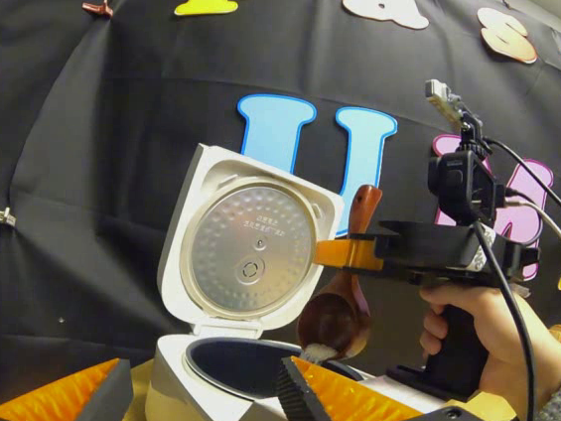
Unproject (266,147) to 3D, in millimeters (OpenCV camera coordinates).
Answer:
(-25, -147, 645)

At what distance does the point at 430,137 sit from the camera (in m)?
0.628

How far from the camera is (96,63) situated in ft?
2.137

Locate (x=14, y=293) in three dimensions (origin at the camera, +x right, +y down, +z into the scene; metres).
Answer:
(-0.504, 0.185, 0.435)

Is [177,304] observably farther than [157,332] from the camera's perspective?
No

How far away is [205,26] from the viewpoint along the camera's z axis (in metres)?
0.707

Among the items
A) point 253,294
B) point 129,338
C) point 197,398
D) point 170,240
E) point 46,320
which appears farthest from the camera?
point 129,338

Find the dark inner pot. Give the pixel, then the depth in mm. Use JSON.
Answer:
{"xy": [233, 364], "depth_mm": 345}

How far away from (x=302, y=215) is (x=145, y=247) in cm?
37.2

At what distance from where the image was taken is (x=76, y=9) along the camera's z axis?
1.855 feet

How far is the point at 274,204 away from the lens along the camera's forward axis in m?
0.421

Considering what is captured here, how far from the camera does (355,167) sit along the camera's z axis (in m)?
0.636

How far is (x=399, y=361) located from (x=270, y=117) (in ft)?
2.227

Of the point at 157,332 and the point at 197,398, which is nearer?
the point at 197,398

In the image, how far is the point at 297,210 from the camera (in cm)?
44.7

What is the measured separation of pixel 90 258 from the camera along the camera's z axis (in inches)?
23.56

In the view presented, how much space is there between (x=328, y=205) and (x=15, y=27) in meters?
0.759

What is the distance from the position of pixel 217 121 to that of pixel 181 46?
11.36 inches

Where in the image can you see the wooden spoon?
(343,307)
